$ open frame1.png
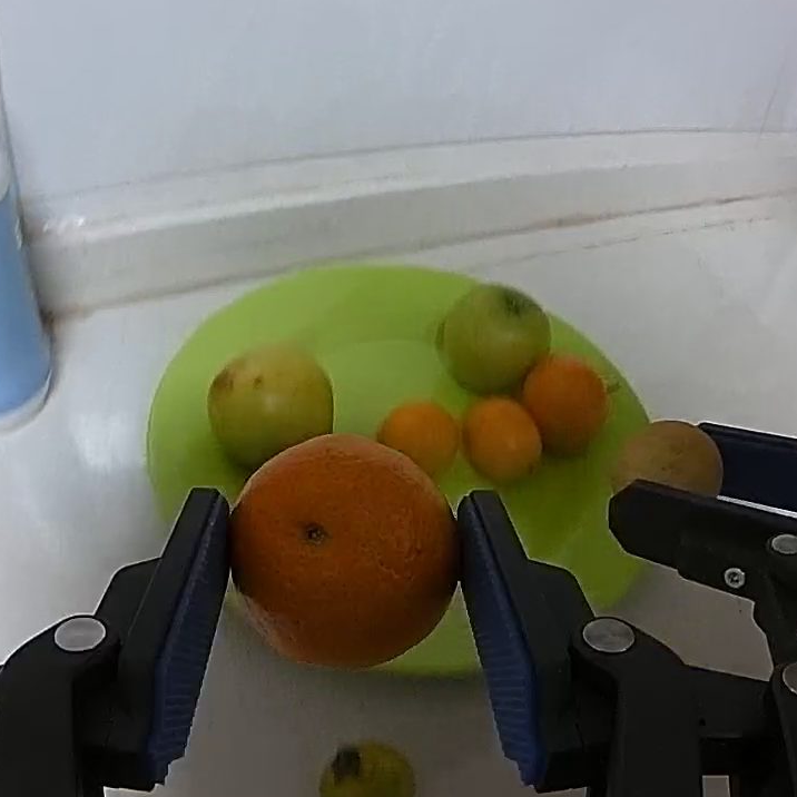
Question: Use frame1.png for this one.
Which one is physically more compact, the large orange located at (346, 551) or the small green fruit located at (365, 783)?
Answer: The small green fruit

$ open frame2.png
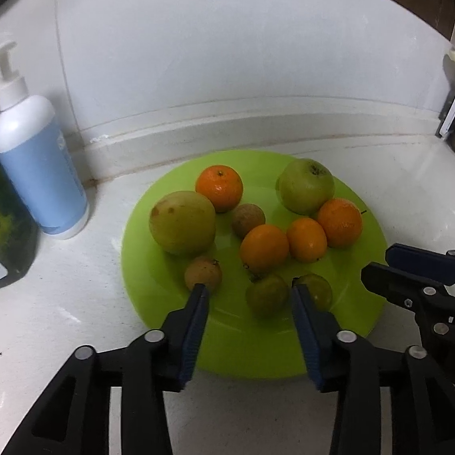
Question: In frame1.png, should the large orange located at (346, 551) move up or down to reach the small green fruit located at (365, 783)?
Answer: Down

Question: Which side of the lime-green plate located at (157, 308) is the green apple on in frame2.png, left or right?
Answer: Right

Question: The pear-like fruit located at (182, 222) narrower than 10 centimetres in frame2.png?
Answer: Yes

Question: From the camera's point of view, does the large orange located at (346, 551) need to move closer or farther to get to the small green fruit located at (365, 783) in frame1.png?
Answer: Farther

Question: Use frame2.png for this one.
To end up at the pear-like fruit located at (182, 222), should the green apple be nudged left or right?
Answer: Left

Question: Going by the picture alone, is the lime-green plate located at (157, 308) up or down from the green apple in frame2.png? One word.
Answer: Down

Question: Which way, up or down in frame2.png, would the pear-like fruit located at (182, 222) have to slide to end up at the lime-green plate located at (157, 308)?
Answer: Down

